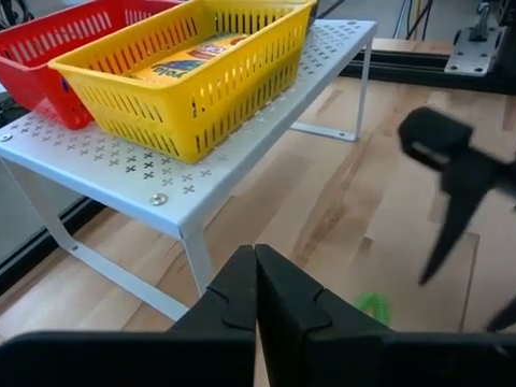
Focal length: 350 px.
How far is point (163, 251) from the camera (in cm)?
34.7
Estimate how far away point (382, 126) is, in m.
0.45
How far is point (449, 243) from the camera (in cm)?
22.4
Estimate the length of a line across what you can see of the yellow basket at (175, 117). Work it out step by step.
True span ≈ 15.6 cm
Edge pixels: (97, 121), (304, 34)
Span in the image = √((304 - 97)² + (121 - 34)²) = 225 px
